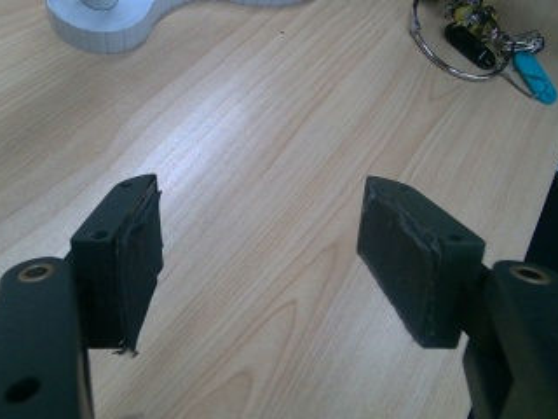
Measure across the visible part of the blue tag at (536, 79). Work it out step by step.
Actual size ≈ 4.5 cm
Edge pixels: (520, 53), (550, 102)
Apparent size = sqrt((550 - 520)^2 + (102 - 53)^2) = 57 px
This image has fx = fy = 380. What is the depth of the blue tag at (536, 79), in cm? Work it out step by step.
Distance from the camera = focal length * actual size / apparent size = 380 * 4.5 / 57 = 30.0 cm
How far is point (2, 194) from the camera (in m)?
0.173
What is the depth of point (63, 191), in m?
0.180
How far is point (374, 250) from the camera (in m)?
0.106
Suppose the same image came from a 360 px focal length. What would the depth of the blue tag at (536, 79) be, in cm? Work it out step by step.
Distance from the camera = focal length * actual size / apparent size = 360 * 4.5 / 57 = 28.4 cm
